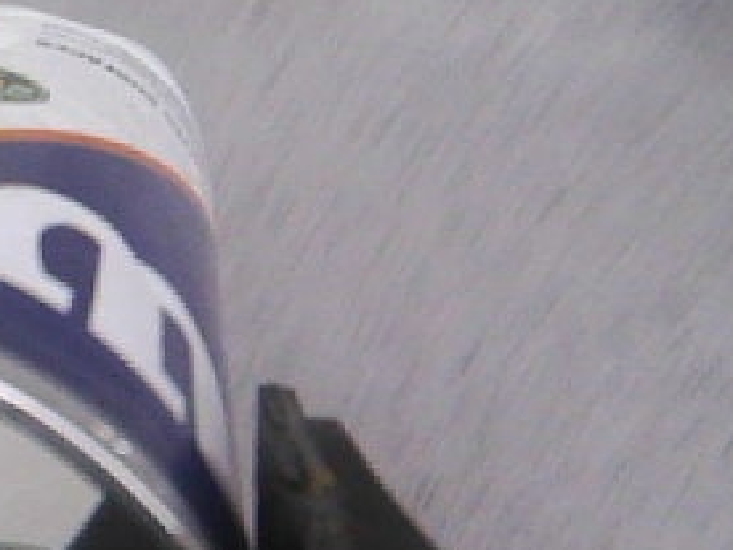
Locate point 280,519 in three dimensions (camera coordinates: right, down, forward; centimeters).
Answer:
(-0.7, 1.9, 10.4)

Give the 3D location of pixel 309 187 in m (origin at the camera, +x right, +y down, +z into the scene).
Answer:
(-0.018, -0.027, 0.403)

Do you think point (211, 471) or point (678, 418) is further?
point (678, 418)

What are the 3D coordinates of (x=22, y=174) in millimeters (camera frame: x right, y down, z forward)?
(-34, -10, 128)

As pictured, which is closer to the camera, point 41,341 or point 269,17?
point 41,341

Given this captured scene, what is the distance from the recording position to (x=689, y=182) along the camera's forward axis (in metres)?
0.408

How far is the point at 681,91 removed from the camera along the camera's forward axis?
1.380ft

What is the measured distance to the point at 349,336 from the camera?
0.384 meters

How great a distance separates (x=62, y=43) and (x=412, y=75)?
0.775ft

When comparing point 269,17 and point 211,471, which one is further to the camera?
point 269,17

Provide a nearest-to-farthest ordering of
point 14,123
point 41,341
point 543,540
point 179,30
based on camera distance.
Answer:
point 41,341, point 14,123, point 543,540, point 179,30

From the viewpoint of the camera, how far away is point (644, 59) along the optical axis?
0.425 metres

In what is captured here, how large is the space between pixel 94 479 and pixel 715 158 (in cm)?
34.7

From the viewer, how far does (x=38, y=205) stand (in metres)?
0.122

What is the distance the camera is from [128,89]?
193 millimetres

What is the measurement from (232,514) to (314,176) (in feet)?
0.988

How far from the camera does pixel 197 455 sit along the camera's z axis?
105 mm

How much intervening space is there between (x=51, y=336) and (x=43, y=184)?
3.4cm

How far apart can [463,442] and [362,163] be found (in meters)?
0.093

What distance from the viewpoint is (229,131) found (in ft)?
1.342

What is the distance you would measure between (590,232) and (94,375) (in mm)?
316

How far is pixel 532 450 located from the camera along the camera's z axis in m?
0.373

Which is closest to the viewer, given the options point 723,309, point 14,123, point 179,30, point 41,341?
point 41,341
